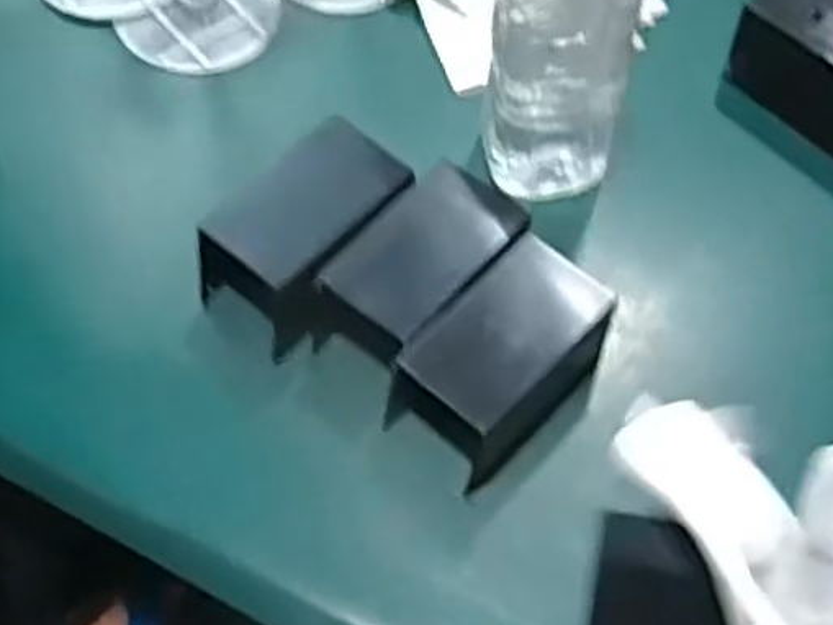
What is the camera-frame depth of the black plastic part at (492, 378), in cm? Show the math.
Edge pixels: (434, 430), (590, 275)
Actual span across the line of sight ≈ 10.3 cm
Span in the image = √((590 − 434)² + (430 − 275)²) = 220 px
Focal length ≈ 1060 px
Distance = focal length × actual span / span in the image = 1060 × 10.3 / 220 = 49.6 cm
